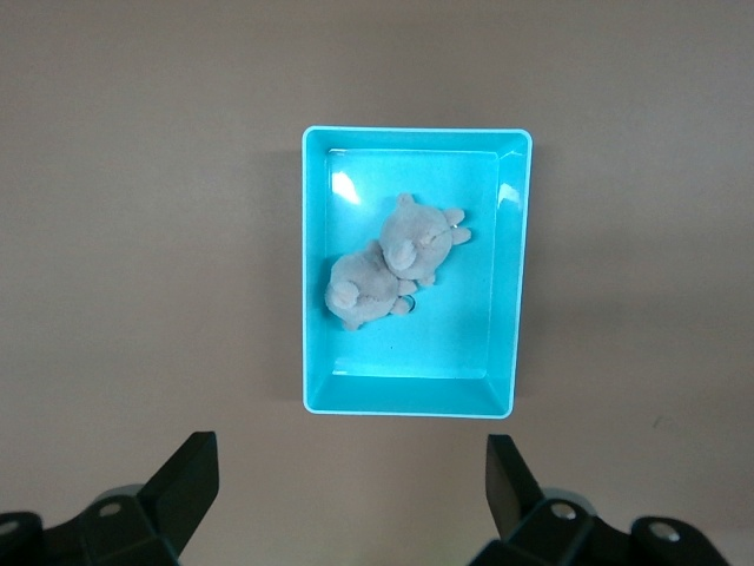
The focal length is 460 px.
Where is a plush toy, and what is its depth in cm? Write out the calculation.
Location: (420, 235)
Edges: (412, 279), (433, 208)
Apparent span = √((433 − 412)² + (279 − 208)²) = 74 px
Real span ≈ 8.6 cm
Distance from the camera = focal length × real span / apparent span = 460 × 8.6 / 74 = 53.5 cm
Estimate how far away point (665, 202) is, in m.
0.58
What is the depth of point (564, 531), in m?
0.10
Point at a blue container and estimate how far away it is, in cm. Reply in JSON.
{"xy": [441, 360], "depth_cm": 62.2}
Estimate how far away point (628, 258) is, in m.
0.59
